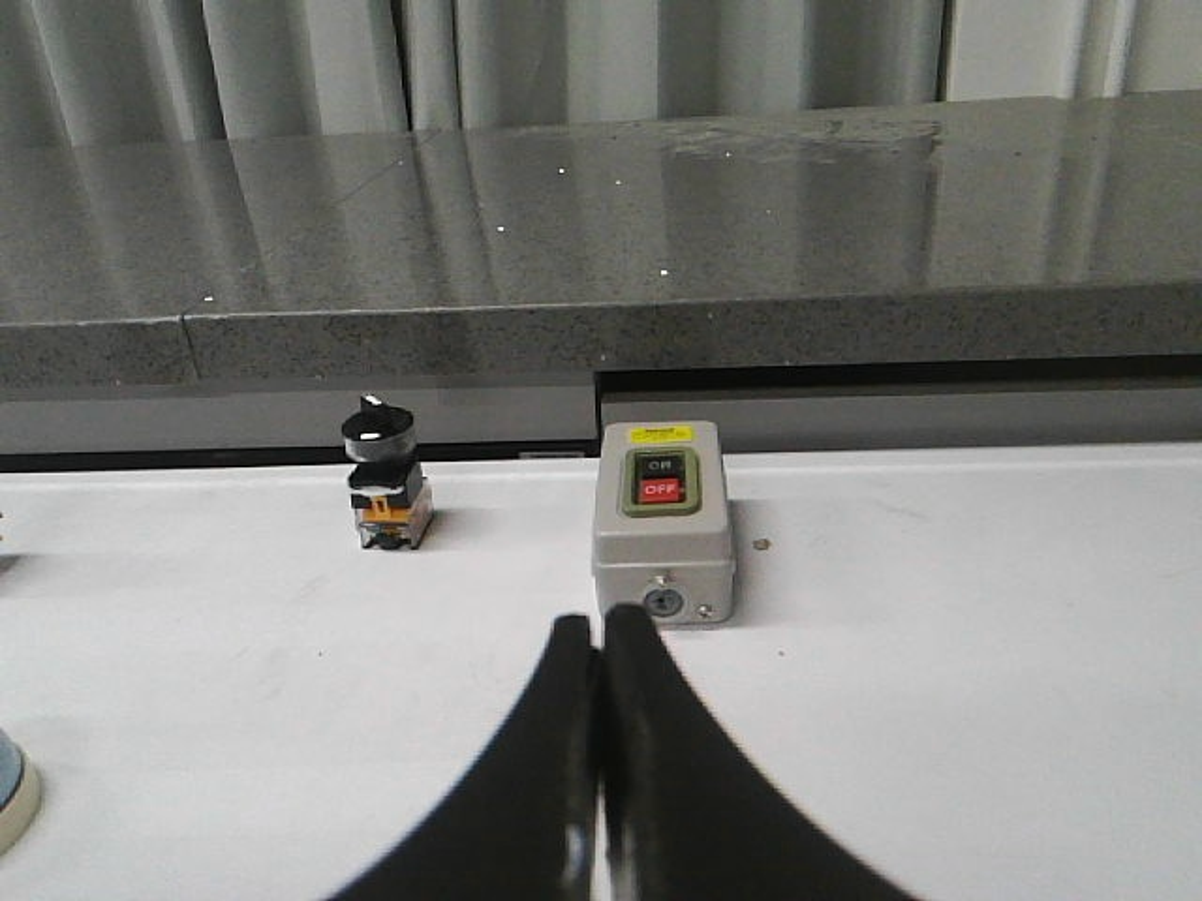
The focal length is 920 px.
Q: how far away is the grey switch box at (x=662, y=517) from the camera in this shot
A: 38.3 cm
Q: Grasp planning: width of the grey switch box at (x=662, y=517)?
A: 5.6 cm
